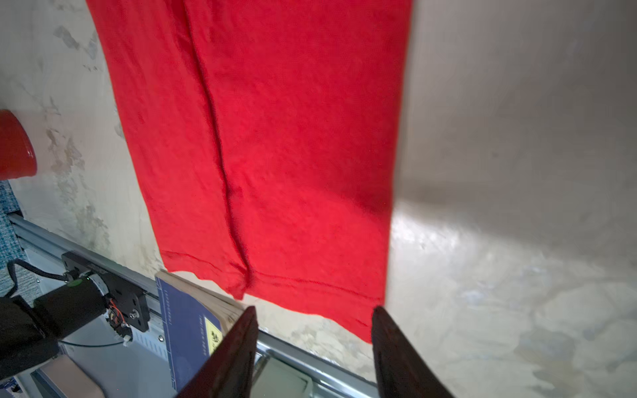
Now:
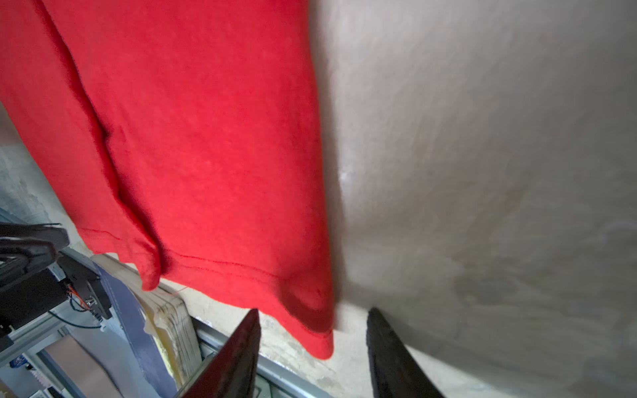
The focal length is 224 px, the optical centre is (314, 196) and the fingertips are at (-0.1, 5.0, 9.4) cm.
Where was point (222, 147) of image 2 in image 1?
[323, 211]
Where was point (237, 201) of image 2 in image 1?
[324, 242]
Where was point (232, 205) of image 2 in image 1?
[320, 244]
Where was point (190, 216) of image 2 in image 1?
[282, 248]
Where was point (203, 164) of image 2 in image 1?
[305, 218]
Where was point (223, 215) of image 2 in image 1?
[312, 249]
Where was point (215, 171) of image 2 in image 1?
[313, 223]
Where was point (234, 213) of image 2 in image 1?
[320, 249]
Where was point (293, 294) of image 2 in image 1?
[359, 301]
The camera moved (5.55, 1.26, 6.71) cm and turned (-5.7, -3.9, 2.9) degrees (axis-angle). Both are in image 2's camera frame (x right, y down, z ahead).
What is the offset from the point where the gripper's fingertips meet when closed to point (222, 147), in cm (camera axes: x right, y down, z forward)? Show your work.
Same point in image 1: (323, 211)
Lens distortion: small
Corrected for the turn = (323, 211) rotated by (5.7, 3.9, -2.9) degrees = (339, 188)
Disparity in x = 339 − 222 = 117 px
Pixels from centre = 339 − 314 = 25 px
Depth = (focal length × move right − pixels from centre × move ahead) ÷ disparity = (224 × 5.55 − 25 × 6.71) ÷ 117 = (1243.2 − 167.75) ÷ 117 = 1075.45 ÷ 117 = 9.2 cm
Right of the camera = (x − centre x) × depth ÷ focal length = (222 − 314) × 9.2 ÷ 224 = -3.8 cm
Down from the camera = (y − centre y) × depth ÷ focal length = (147 − 196) × 9.2 ÷ 224 = -2.0 cm
From the fingertips = (right, down, depth) − fingertips = (-3.8, -2.0, 9.2) − (-0.1, 5.0, 9.4) = (-3.7, -7.0, -0.2) cm
Between the fingers? no
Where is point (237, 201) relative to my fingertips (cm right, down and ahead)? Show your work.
Same point in image 1: (324, 242)
Lens distortion: small
Corrected for the turn = (324, 242) rotated by (5.7, 3.9, -2.9) degrees = (341, 218)
Disparity in x = 341 − 237 = 104 px
Pixels from centre = 341 − 314 = 27 px
Depth = (focal length × move right − pixels from centre × move ahead) ÷ disparity = (224 × 5.55 − 27 × 6.71) ÷ 104 = (1243.2 − 181.17) ÷ 104 = 1062.03 ÷ 104 = 10.2 cm
Right of the camera = (x − centre x) × depth ÷ focal length = (237 − 314) × 10.2 ÷ 224 = -3.5 cm
Down from the camera = (y − centre y) × depth ÷ focal length = (201 − 196) × 10.2 ÷ 224 = 0.2 cm
From the fingertips = (right, down, depth) − fingertips = (-3.5, 0.2, 10.2) − (-0.1, 5.0, 9.4) = (-3.4, -4.8, 0.8) cm
Between the fingers? no
